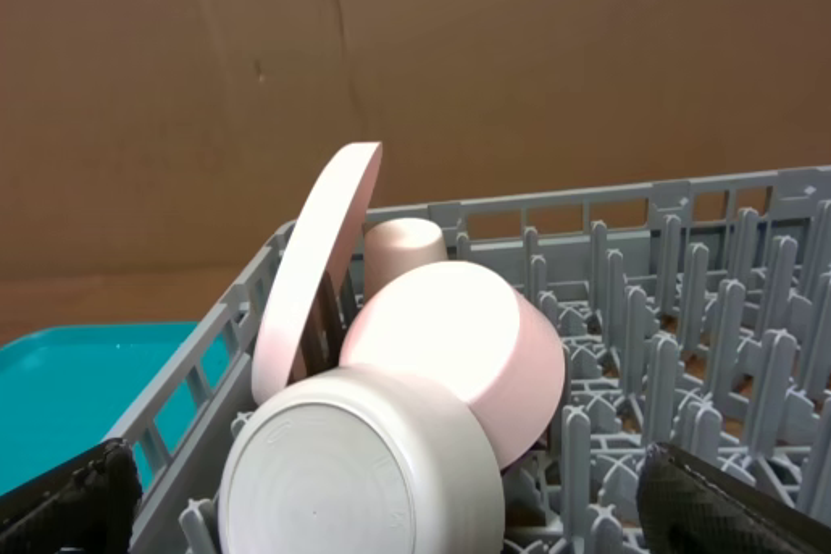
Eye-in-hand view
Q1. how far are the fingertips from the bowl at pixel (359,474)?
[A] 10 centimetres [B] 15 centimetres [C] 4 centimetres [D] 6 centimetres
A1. A

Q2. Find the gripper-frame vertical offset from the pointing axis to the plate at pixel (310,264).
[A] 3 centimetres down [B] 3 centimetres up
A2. A

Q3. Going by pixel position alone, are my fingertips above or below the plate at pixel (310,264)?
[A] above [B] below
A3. B

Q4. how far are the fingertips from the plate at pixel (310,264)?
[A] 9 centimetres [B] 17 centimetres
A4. B

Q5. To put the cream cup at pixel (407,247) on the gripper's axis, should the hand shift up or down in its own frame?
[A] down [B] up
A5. A

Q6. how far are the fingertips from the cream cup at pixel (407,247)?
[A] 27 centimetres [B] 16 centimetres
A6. A

